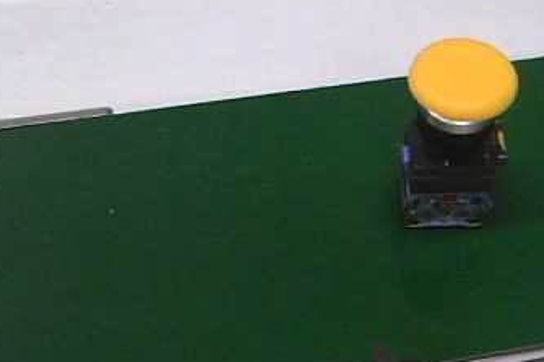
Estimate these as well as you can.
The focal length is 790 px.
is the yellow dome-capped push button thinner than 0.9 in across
Nope.

